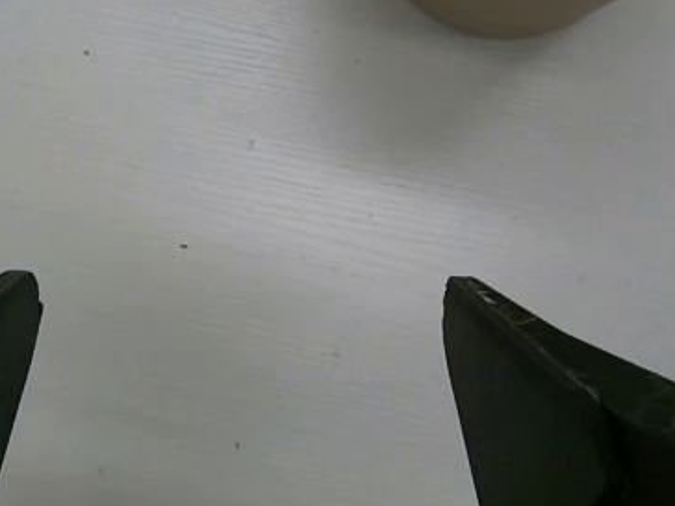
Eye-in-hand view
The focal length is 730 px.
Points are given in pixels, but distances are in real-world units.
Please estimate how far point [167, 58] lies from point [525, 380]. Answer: ~332 millimeters.
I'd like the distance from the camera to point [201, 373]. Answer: ~394 millimeters.
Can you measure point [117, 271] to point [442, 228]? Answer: ~179 millimeters.
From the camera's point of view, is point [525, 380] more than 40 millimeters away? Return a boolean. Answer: True
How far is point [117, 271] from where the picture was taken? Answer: ~388 millimeters.
